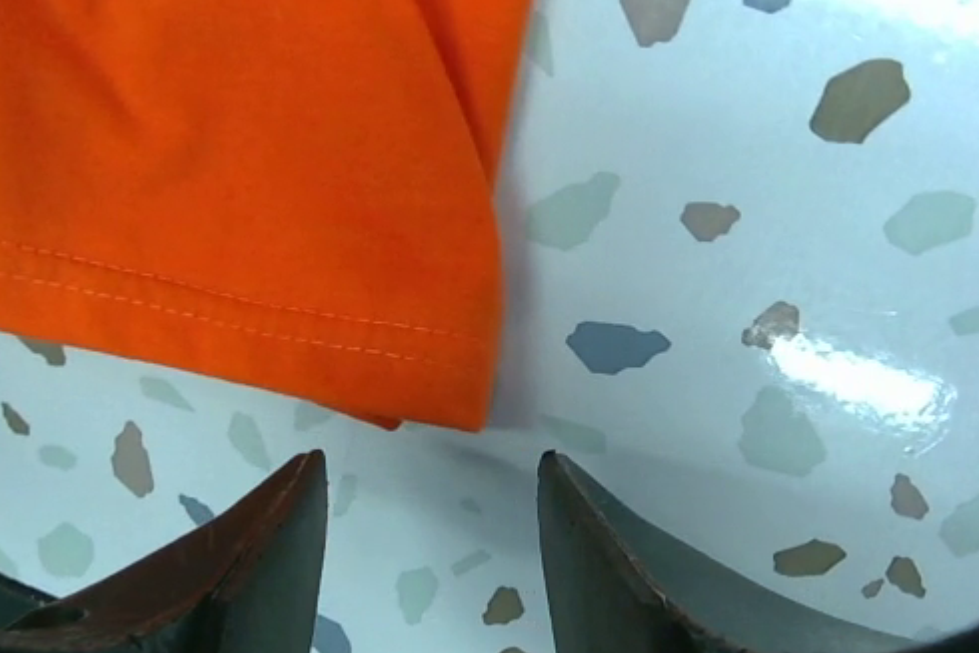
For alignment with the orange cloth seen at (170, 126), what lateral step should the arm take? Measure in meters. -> The arm's lateral step to align the jaws with the orange cloth is 0.052 m to the left.
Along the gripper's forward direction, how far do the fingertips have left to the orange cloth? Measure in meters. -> For the fingertips to be even with the orange cloth, the arm must advance 0.058 m.
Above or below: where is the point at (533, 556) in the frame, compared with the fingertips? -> The point at (533, 556) appears below the fingertips in the frame.
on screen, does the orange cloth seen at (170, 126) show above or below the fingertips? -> The orange cloth seen at (170, 126) appears above the fingertips in the photo.
